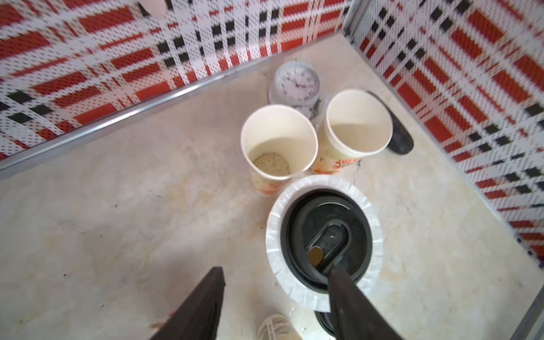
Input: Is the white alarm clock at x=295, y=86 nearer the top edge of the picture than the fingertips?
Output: yes
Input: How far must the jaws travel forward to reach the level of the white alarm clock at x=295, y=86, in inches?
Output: approx. 14.7 in
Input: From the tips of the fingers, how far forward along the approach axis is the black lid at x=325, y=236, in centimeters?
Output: approx. 7.2 cm
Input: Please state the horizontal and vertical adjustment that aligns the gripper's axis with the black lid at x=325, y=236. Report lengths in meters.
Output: right by 0.048 m / down by 0.048 m
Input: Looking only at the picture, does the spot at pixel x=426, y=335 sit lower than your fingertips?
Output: yes
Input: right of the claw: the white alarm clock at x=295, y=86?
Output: yes
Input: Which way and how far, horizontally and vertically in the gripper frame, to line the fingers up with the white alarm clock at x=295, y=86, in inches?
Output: right by 1.7 in / up by 1.9 in
